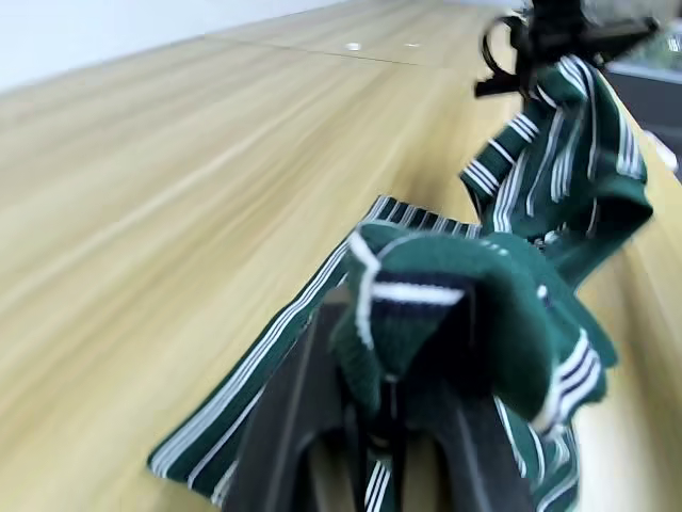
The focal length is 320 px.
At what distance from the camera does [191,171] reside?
1.185 feet

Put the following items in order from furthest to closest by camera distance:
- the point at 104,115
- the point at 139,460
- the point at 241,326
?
the point at 104,115
the point at 241,326
the point at 139,460

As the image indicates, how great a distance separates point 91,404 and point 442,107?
57.8cm

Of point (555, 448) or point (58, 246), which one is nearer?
point (555, 448)

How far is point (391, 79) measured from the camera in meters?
0.622

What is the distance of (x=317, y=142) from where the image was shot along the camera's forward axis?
0.425 metres

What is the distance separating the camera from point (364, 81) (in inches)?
23.70

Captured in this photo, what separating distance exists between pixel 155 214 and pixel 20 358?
15.3 centimetres

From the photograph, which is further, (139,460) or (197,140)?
(197,140)

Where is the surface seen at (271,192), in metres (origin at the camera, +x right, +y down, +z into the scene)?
(-0.083, -0.087, 0.341)

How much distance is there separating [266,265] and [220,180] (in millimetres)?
146

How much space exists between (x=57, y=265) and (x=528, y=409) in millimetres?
331

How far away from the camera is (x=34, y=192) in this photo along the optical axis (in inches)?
12.44

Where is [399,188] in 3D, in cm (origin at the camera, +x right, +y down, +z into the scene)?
(5.5, -9.6, 35.8)

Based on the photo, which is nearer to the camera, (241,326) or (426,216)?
(241,326)

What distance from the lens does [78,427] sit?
0.178 metres

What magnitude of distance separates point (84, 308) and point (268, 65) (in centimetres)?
59.7

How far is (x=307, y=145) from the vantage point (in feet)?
1.374

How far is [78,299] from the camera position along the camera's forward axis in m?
0.235

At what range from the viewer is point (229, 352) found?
0.211m

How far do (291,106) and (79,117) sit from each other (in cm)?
28.5

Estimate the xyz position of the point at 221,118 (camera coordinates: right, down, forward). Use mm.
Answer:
(-183, -222, 460)

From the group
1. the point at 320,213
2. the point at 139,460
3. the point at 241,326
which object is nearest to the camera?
the point at 139,460
